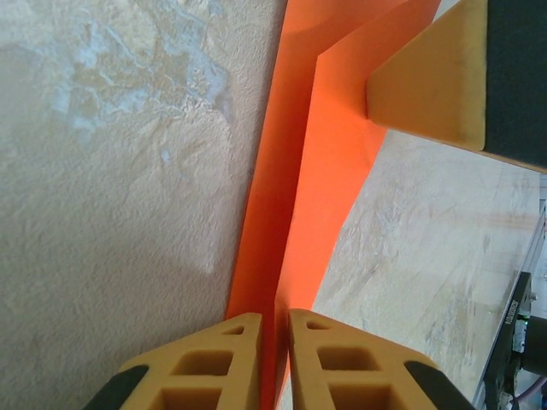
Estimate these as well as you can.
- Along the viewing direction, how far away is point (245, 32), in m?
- 0.091 metres.
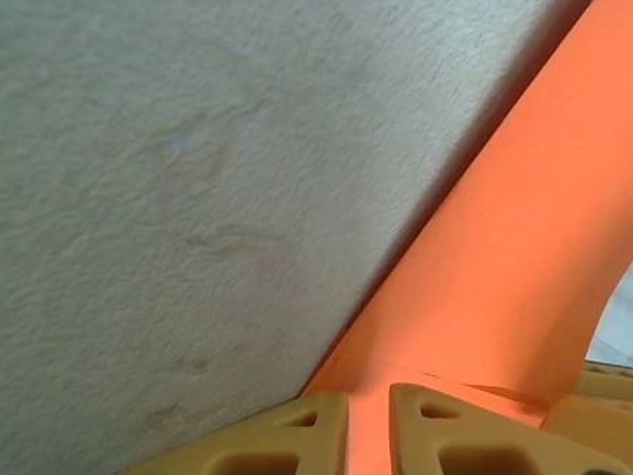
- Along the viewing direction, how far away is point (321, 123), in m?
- 0.061 metres.
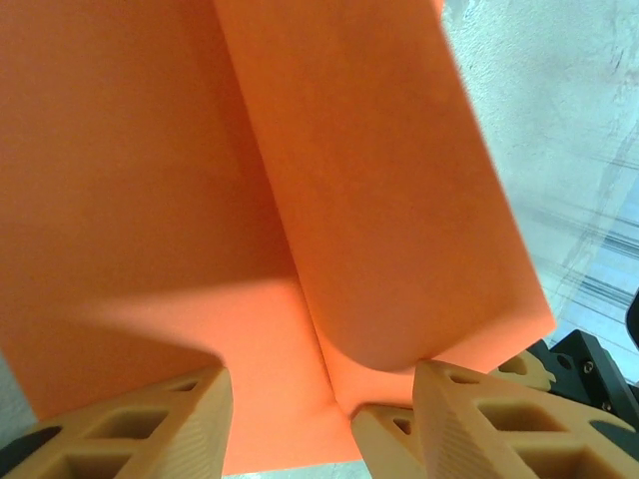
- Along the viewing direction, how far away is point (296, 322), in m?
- 0.099 metres.
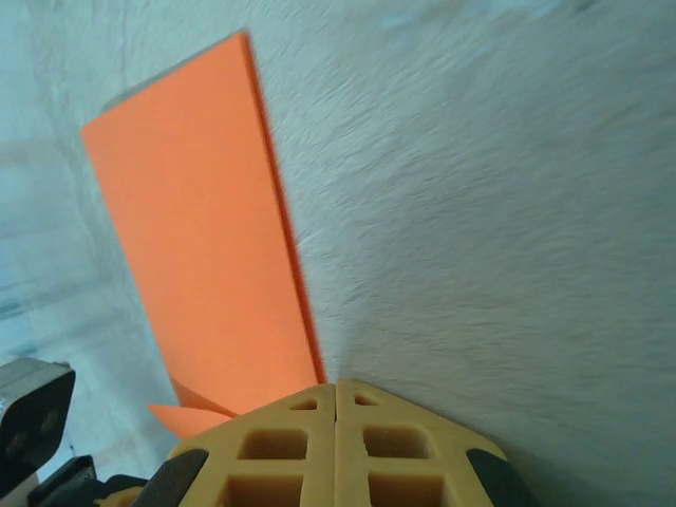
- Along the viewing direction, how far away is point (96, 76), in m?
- 0.143 metres.
